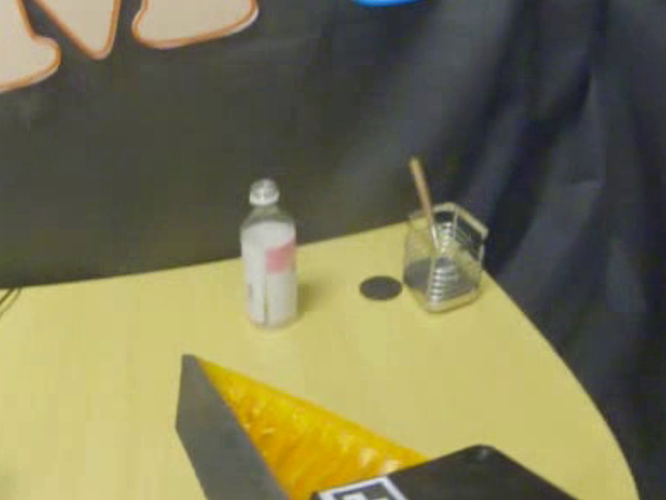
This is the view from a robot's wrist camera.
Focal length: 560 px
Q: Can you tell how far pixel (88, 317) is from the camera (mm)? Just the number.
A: 655
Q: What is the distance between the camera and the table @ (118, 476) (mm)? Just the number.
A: 443
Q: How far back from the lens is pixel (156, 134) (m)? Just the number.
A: 0.645
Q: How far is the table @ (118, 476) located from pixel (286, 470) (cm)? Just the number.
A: 40.7
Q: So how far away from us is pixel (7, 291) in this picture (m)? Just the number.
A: 0.677
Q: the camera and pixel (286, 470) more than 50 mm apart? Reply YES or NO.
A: YES
